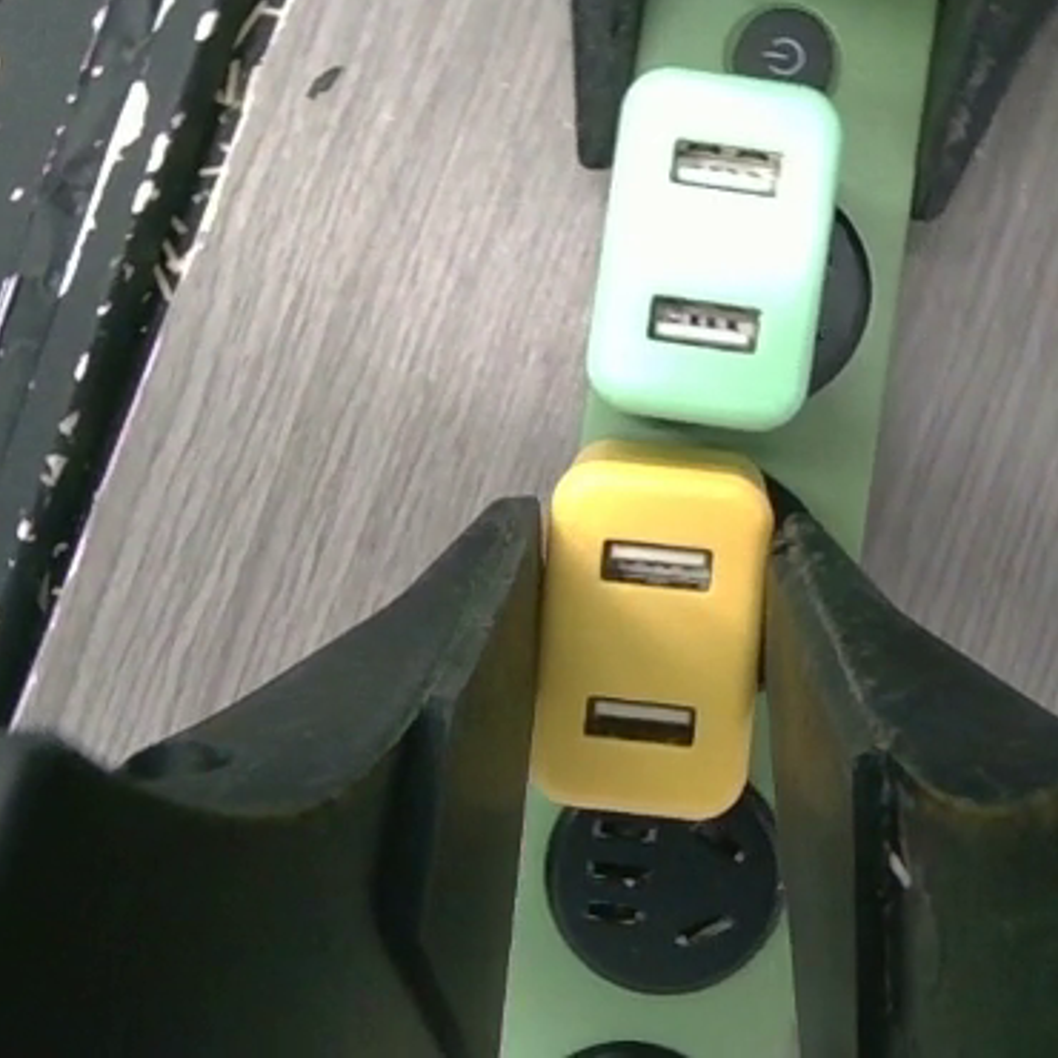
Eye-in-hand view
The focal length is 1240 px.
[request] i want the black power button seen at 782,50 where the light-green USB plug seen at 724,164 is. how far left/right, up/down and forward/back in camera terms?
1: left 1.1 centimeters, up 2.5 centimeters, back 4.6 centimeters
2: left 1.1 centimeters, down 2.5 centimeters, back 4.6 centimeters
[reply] 2
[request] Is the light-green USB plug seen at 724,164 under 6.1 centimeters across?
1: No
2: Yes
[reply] 2
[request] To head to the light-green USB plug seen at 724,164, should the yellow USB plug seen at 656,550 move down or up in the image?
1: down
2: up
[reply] 2
